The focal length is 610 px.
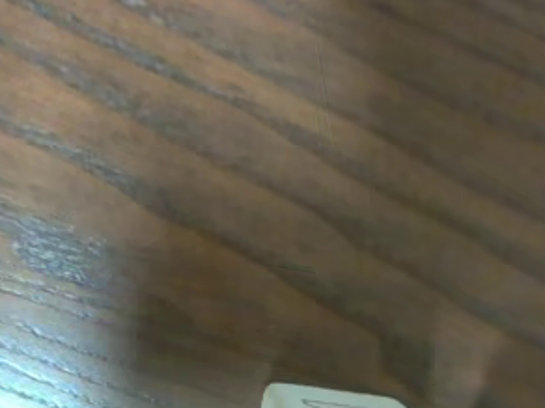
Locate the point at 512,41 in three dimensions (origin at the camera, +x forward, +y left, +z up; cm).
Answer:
(14.1, -5.1, 3.5)

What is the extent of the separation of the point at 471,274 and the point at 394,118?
1.48 inches

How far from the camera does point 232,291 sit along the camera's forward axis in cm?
12.7

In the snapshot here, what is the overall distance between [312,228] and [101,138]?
4.8 centimetres

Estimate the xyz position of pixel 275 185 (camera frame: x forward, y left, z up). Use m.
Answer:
(0.129, 0.000, 0.004)

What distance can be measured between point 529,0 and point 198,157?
8.0 cm

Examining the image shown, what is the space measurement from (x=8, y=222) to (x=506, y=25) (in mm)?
114

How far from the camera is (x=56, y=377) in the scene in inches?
4.68

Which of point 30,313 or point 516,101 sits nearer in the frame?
point 30,313

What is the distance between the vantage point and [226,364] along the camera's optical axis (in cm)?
12.6

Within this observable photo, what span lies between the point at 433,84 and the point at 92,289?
0.085 meters

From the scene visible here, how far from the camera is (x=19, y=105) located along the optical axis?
4.71 inches

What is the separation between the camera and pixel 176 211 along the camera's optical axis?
125 mm

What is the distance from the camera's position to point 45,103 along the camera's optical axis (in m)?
0.121

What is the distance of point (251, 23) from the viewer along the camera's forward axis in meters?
0.130

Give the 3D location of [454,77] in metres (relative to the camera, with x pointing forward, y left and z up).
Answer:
(0.138, -0.038, 0.027)

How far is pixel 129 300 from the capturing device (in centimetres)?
12.2

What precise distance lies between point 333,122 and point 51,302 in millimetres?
70

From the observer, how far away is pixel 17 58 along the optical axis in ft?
0.394
